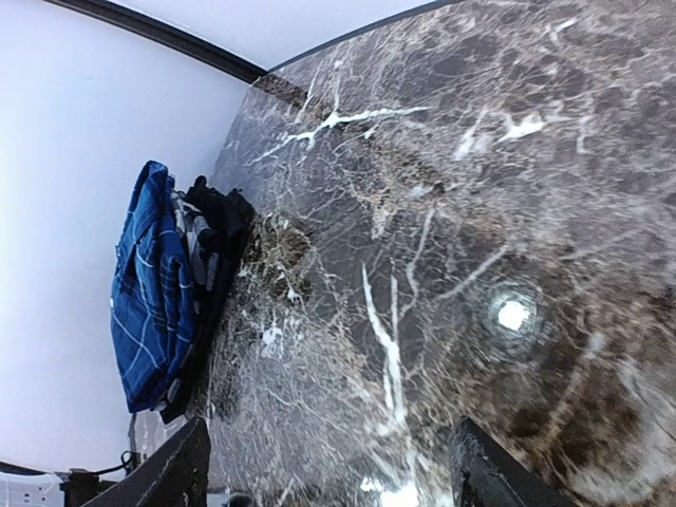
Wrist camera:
Question: sideways move needed to align with the plaid cloth at (151, 301) in mm?
Answer: left 164 millimeters

Question: The plaid cloth at (151, 301): still ahead of the fingertips after they advance 300 millimeters in the direction they face?
Answer: no

